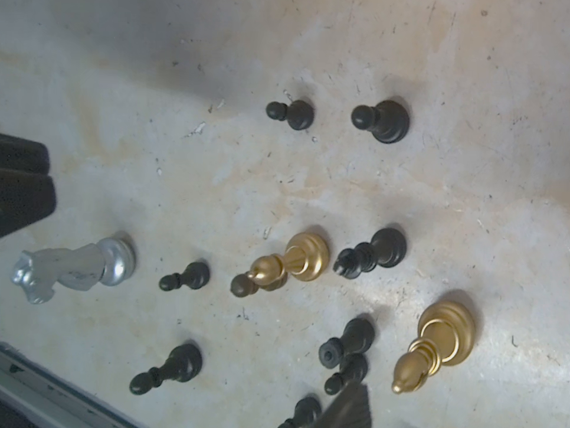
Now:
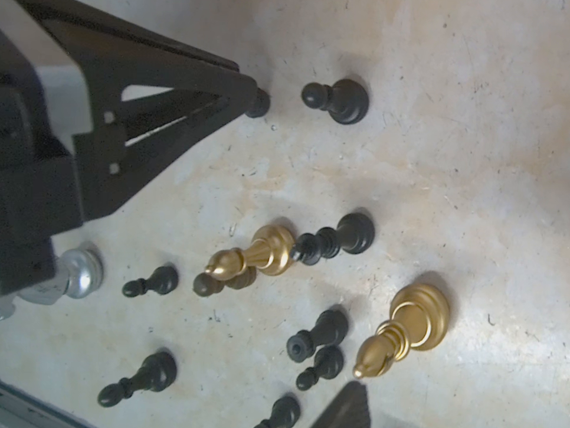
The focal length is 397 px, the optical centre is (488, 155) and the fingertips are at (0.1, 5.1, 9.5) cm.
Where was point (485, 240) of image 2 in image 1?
[514, 265]
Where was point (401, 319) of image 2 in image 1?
[432, 336]
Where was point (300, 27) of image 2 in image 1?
[347, 46]
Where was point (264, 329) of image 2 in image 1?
[291, 331]
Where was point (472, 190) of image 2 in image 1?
[505, 216]
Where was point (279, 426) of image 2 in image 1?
[302, 425]
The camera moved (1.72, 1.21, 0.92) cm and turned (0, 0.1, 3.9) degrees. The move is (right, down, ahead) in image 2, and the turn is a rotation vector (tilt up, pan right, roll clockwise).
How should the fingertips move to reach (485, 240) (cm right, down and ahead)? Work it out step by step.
Same point in image 1: (514, 265)
Lens distortion: small
With the camera's turn undone = (514, 265) rotated by (0, -0.1, -3.9) degrees = (521, 263)
Parallax in x = 521 - 485 = 36 px
Pixels from centre = 521 - 488 = 33 px
Depth = (focal length × move right - pixels from centre × move ahead) / parallax = (397 × 1.72 - 33 × 0.92) / 36 = (682.84 - 30.36) / 36 = 652.48 / 36 = 18.1 cm
Right of the camera ≈ -0.1 cm
Down from the camera ≈ 3.6 cm
From the fingertips = (right, down, depth) - fingertips = (-0.1, 3.6, 18.1) - (0.1, 5.1, 9.5) = (-0.2, -1.5, 8.6) cm
Would closing now pinch that exact spot? no
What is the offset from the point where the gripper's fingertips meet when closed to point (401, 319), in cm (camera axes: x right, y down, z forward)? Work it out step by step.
Same point in image 1: (432, 336)
Lens distortion: small
With the camera's turn undone = (432, 336) rotated by (0, -0.1, -3.9) degrees = (444, 339)
Parallax in x = 444 - 401 = 43 px
Pixels from centre = 444 - 488 = -44 px
Depth = (focal length × move right - pixels from centre × move ahead) / parallax = (397 × 1.72 - (-44) × 0.92) / 43 = (682.84 - (-40.48)) / 43 = 723.32 / 43 = 16.8 cm
Right of the camera ≈ -3.7 cm
Down from the camera ≈ 6.5 cm
From the fingertips = (right, down, depth) - fingertips = (-3.7, 6.5, 16.8) - (0.1, 5.1, 9.5) = (-3.8, 1.4, 7.3) cm
Would closing now pinch that exact spot? no
